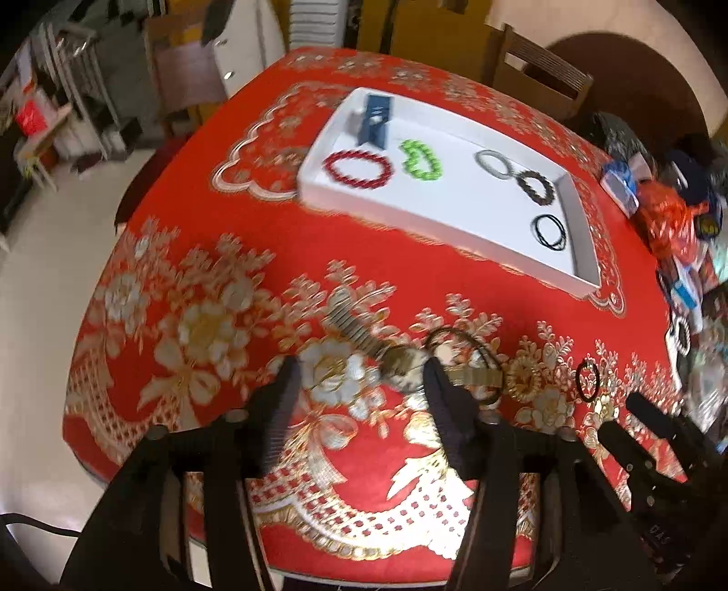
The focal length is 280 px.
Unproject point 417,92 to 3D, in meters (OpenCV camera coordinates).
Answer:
(0.097, -0.350, 0.380)

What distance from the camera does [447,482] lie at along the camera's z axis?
0.567 feet

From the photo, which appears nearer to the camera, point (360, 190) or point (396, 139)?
point (360, 190)

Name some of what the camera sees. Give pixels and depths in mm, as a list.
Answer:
- gold-banded wristwatch [401, 359]: 187 mm

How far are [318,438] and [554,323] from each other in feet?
0.82

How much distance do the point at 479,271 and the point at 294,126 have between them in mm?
277

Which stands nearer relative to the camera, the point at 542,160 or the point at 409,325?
the point at 409,325

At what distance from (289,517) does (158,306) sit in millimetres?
197

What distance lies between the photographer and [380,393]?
7.68 inches

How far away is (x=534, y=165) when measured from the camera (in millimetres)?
325

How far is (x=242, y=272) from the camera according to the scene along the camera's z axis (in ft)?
0.71

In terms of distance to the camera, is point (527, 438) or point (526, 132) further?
point (526, 132)

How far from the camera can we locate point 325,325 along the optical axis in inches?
8.23

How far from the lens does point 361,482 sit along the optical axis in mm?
168

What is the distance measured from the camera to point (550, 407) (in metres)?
0.20

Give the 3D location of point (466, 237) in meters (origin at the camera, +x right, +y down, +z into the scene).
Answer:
(0.094, -0.053, 0.232)

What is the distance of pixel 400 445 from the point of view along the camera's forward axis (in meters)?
0.18

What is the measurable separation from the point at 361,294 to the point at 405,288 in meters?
0.04
